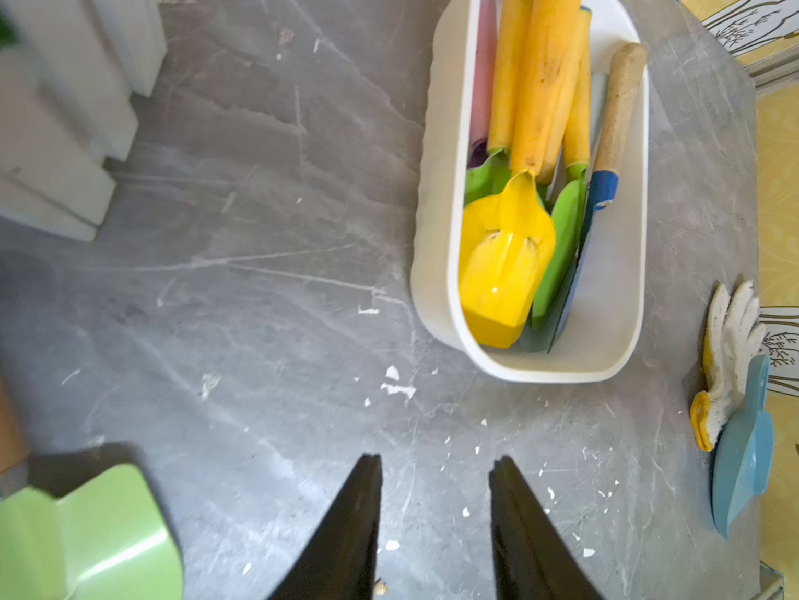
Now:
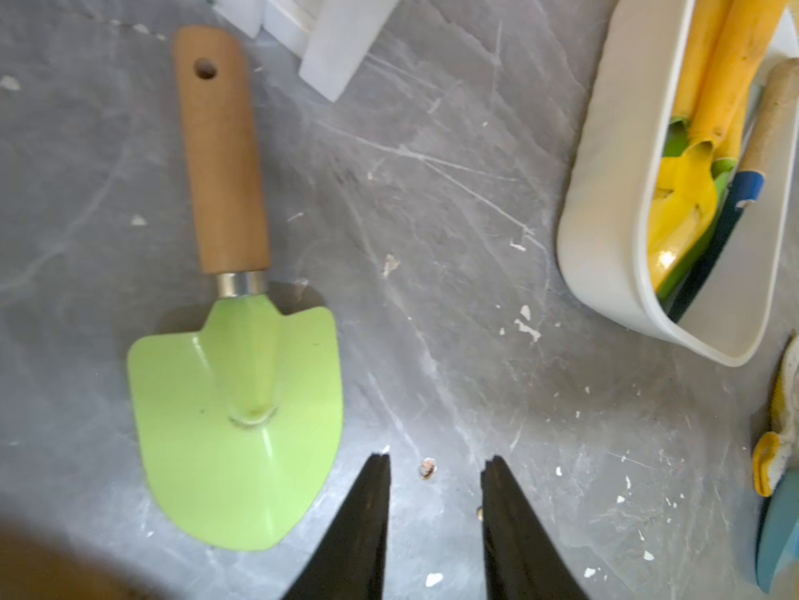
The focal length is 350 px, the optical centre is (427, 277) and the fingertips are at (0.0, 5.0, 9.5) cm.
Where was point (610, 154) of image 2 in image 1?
[436, 201]
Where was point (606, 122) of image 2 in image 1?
[432, 162]
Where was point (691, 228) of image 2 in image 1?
[530, 260]
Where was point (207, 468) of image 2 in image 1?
out of view
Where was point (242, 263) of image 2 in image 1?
out of view
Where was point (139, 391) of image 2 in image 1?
out of view
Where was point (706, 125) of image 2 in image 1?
[520, 156]
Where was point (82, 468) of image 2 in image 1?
out of view
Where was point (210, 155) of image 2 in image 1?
out of view
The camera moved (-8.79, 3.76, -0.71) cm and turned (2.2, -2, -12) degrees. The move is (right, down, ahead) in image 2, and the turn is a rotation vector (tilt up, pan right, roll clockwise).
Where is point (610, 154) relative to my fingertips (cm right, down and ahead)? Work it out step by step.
Same point in image 1: (436, 201)
Lens distortion: small
With the camera's turn undone = (436, 201) rotated by (-2.2, 2, 12) degrees = (462, 219)
Shift in x = 462 - 610 = -148 px
Pixels from centre = 462 - 427 = 35 px
Depth = (focal length * move right - pixels from centre * move ahead) / shift = (350 * (-8.79) - 35 * (-0.71)) / (-148) = (-3076.5 - (-24.85)) / (-148) = -3051.65 / (-148) = 20.6 cm
Right of the camera ≈ 10.7 cm
Down from the camera ≈ -6.8 cm
Offset = (right, down, depth) - fingertips = (10.7, -6.8, 20.6) - (0.0, 5.0, 9.5) = (10.7, -11.8, 11.1) cm
If I closed now, would that point be between the fingertips? no
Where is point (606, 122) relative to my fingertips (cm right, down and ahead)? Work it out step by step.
Same point in image 1: (432, 162)
Lens distortion: small
With the camera's turn undone = (432, 162) rotated by (-2.2, 2, 12) degrees = (466, 181)
Shift in x = 466 - 606 = -140 px
Pixels from centre = 466 - 427 = 39 px
Depth = (focal length * move right - pixels from centre * move ahead) / shift = (350 * (-8.79) - 39 * (-0.71)) / (-140) = (-3076.5 - (-27.69)) / (-140) = -3048.81 / (-140) = 21.8 cm
Right of the camera ≈ 11.1 cm
Down from the camera ≈ -9.1 cm
Offset = (right, down, depth) - fingertips = (11.1, -9.1, 21.8) - (0.0, 5.0, 9.5) = (11.1, -14.1, 12.3) cm
If I closed now, would that point be between the fingertips? no
